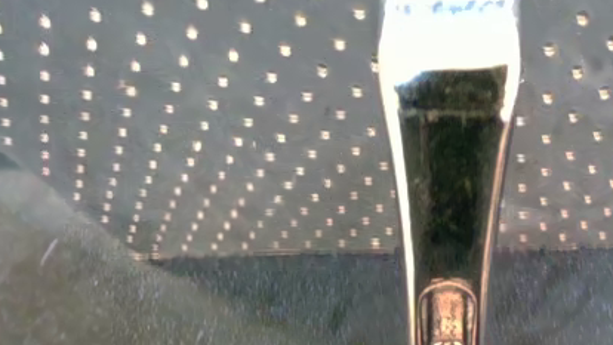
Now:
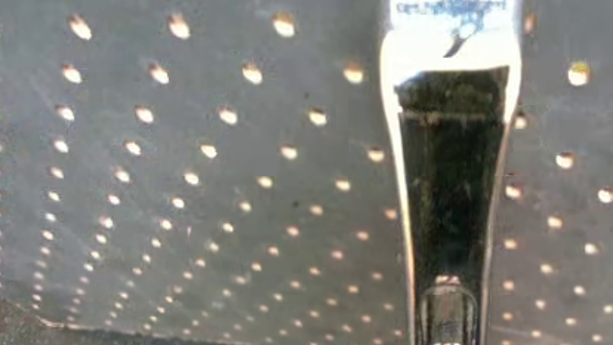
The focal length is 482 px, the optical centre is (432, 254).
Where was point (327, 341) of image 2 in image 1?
[352, 236]
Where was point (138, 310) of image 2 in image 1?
[209, 229]
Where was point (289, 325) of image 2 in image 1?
[323, 225]
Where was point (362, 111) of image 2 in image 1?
[366, 37]
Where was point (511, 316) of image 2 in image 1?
hidden
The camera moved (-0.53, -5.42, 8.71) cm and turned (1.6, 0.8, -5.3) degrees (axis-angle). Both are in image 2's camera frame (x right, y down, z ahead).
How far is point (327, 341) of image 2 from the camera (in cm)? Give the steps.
In image 1: (352, 236)
Lens distortion: small
With the camera's turn undone = (352, 236) rotated by (-1.6, -0.8, 5.3) degrees = (347, 242)
Disparity in y = 242 - 341 = -99 px
Pixels from centre = 242 - 254 = -12 px
Depth = (focal length * move down - pixels from centre * move ahead) / disparity = (482 * (-5.42) - (-12) * 8.71) / (-99) = (-2612.44 - (-104.52)) / (-99) = -2507.92 / (-99) = 25.3 cm
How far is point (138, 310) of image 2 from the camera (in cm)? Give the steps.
In image 1: (209, 229)
Lens distortion: small
With the camera's turn undone = (209, 229) rotated by (-1.6, -0.8, 5.3) degrees = (204, 221)
Disparity in y = 221 - 310 = -89 px
Pixels from centre = 221 - 254 = -33 px
Depth = (focal length * move down - pixels from centre * move ahead) / disparity = (482 * (-5.42) - (-33) * 8.71) / (-89) = (-2612.44 - (-287.43)) / (-89) = -2325.01 / (-89) = 26.1 cm
